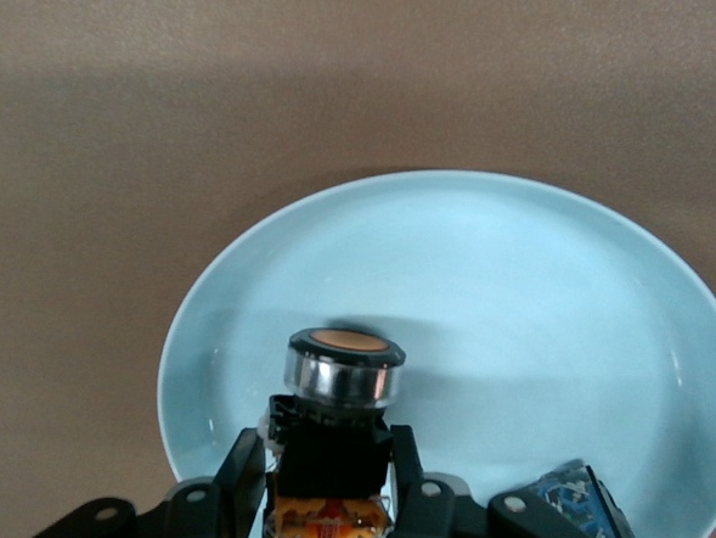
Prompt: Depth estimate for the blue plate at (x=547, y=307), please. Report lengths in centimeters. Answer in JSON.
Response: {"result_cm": 14.4}

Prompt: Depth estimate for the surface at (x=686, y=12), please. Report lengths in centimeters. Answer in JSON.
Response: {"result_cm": 11.5}

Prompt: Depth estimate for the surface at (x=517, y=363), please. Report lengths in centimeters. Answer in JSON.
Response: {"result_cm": 15.4}

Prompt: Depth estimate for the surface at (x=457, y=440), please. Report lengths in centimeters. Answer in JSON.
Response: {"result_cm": 16.7}

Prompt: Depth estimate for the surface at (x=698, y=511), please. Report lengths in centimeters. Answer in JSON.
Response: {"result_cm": 15.0}

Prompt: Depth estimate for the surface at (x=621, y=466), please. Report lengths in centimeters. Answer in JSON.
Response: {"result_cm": 16.1}

